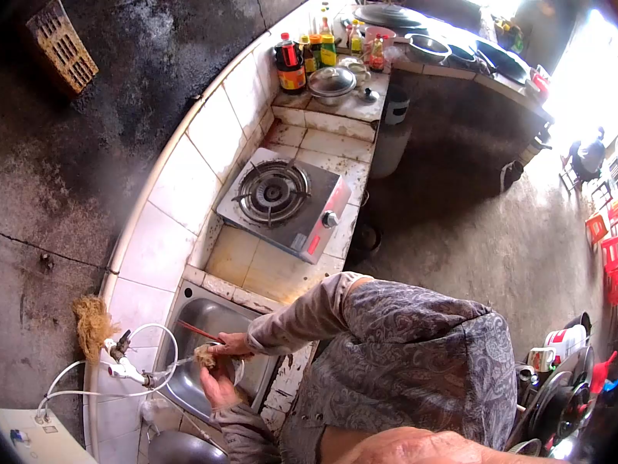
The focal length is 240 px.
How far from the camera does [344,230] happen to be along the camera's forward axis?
0.799m

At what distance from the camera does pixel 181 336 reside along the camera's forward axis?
2.346 feet

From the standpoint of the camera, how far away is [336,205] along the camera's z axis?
76.1 cm

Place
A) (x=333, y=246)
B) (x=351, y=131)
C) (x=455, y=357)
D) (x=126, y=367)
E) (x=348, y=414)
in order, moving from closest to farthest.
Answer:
(x=455, y=357), (x=348, y=414), (x=126, y=367), (x=333, y=246), (x=351, y=131)

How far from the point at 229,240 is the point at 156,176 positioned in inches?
16.33

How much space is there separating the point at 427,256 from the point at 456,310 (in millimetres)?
1387

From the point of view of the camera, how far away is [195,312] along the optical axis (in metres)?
0.709

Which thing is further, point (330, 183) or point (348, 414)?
point (330, 183)

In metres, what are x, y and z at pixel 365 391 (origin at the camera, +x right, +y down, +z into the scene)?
(0.056, 0.156, 0.190)

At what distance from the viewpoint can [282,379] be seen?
0.544m

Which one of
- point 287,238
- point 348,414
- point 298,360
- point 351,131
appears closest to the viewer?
point 348,414

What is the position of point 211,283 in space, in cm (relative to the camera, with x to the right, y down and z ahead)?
(-29.0, 15.3, 65.8)

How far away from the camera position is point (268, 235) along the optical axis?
0.709 m

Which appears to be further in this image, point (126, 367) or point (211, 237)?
point (211, 237)

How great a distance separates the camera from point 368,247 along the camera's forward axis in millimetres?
1355

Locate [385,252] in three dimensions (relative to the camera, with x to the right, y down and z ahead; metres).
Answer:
(0.456, 0.124, 1.379)

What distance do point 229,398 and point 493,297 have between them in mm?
1673

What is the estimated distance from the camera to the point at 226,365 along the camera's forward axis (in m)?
0.474

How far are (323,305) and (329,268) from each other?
0.390 meters

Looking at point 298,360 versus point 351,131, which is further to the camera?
point 351,131

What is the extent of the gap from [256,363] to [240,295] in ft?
0.783

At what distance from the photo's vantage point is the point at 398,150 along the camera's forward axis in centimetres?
131.4

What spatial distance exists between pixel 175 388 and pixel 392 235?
4.402ft
